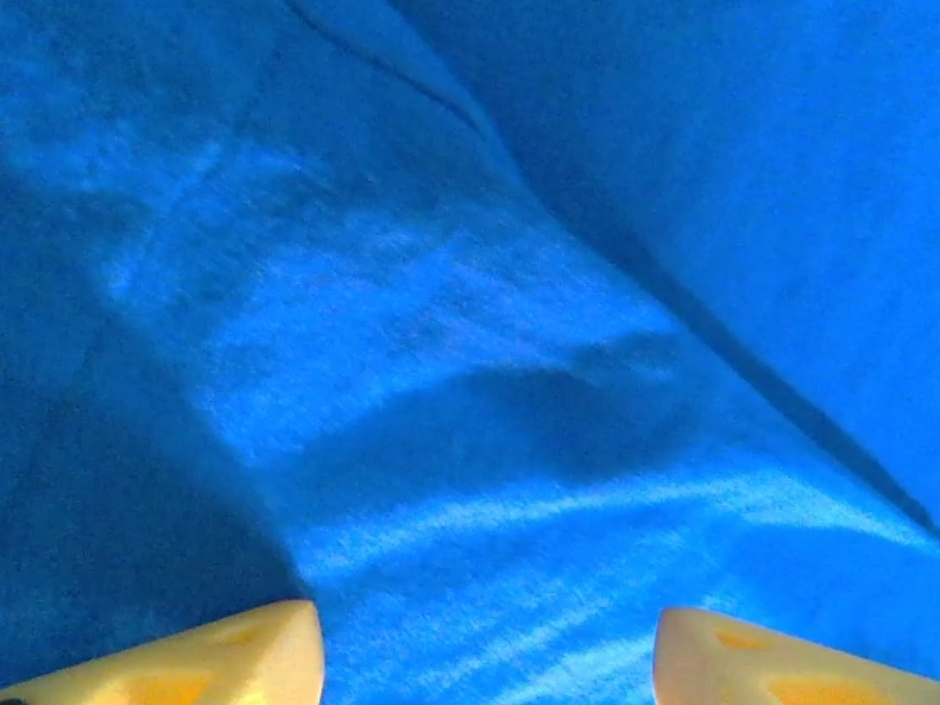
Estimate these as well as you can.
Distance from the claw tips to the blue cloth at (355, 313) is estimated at 49 millimetres.
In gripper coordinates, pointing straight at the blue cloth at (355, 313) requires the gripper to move up.
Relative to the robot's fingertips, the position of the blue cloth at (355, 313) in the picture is higher.
